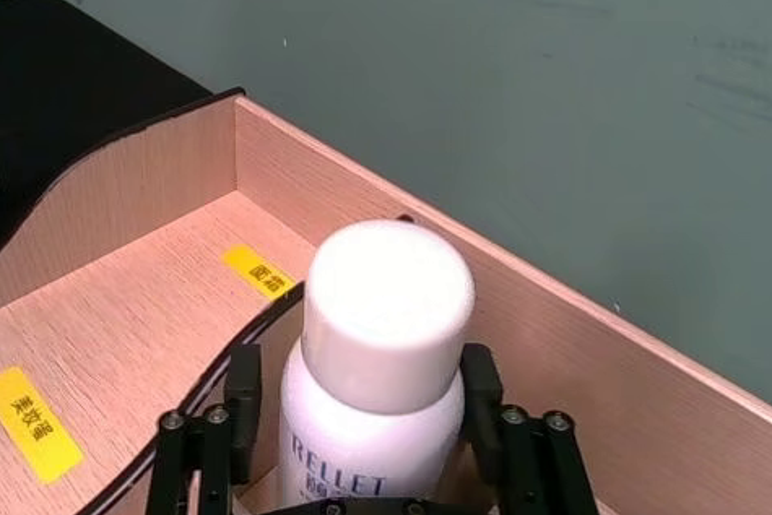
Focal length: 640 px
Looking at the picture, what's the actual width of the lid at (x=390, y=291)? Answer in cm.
roughly 3.1 centimeters
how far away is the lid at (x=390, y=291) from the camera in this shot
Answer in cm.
roughly 12.4 centimeters
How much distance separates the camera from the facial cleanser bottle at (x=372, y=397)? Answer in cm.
roughly 12.4 centimeters
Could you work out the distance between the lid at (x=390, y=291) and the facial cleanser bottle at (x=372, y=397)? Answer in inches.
roughly 0.8 inches
